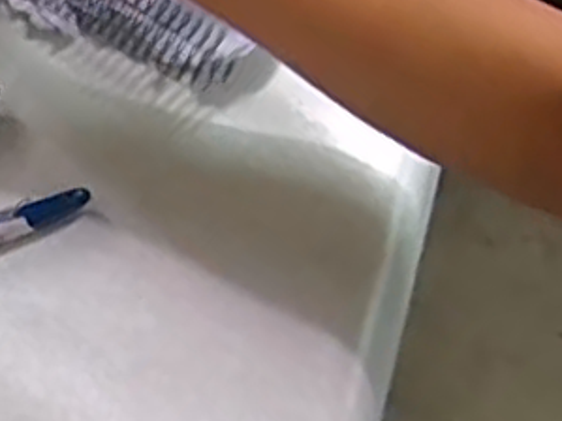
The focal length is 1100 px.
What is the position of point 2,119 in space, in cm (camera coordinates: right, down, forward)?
(-12.1, -4.0, 47.2)

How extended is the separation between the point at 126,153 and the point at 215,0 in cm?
9.1

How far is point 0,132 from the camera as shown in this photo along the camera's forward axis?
0.470 metres

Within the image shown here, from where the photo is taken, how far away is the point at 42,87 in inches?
19.03

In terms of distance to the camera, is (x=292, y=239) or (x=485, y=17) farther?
(x=292, y=239)

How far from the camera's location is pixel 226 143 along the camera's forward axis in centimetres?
47.9

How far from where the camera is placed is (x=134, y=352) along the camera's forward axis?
43.0 cm

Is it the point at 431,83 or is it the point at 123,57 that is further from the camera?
the point at 123,57

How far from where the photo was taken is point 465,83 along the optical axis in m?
0.393

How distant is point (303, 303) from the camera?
446mm

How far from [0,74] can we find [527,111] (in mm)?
230

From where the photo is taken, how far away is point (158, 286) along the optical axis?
44.5 cm

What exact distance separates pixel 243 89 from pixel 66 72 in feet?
0.262

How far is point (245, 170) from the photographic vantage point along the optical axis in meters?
0.475

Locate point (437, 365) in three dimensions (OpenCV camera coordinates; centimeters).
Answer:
(18.7, 18.7, 133.5)

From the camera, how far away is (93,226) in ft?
1.488

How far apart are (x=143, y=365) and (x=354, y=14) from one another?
157 millimetres

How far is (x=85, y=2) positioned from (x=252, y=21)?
0.362ft

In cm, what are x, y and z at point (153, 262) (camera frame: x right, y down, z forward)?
(-5.3, 2.1, 44.9)

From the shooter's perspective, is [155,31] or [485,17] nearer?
[485,17]

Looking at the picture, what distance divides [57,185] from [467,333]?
3.091ft
